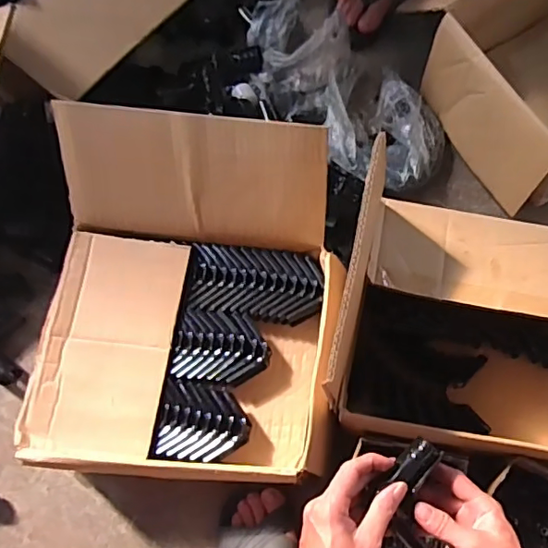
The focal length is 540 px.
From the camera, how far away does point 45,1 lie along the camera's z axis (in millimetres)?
878

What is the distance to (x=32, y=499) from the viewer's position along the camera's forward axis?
0.730 m

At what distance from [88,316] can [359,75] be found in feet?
1.829

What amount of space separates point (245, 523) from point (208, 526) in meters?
0.049

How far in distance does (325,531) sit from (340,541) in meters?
0.015

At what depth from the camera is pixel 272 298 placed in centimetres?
68.6

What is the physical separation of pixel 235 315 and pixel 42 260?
32.5cm

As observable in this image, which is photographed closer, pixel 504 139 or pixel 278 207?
pixel 278 207

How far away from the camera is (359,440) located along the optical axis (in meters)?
0.611

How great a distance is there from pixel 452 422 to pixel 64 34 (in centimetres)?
74.0

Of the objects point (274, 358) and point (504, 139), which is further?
point (504, 139)

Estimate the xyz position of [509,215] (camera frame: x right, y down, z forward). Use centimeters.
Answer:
(35.2, -8.3, 76.8)

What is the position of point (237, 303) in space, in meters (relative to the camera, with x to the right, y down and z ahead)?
(-0.037, 0.043, 0.689)

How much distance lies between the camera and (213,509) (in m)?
0.670

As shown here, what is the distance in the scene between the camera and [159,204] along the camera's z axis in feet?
2.289

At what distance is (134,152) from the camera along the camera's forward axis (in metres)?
0.682

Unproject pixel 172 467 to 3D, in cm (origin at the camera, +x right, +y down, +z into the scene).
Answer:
(-10.8, 22.1, 61.1)

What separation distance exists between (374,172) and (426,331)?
0.255 metres

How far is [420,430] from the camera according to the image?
1.913 ft

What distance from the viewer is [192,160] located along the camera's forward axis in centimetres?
67.0
